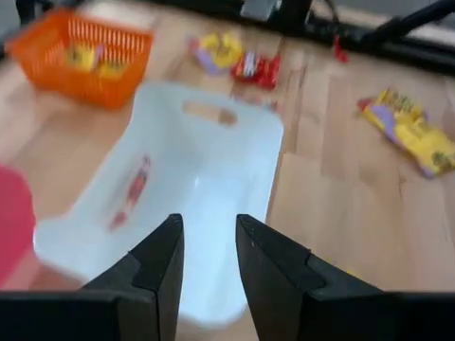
<question>What side-to-side motion aligns the claw with the red-and-white stick seen at (x=132, y=193)?</question>
<answer>5.9 cm left.</answer>
<question>Find the distance between the red-and-white stick seen at (x=132, y=193) and the camera.</question>
<answer>29.4 cm.</answer>
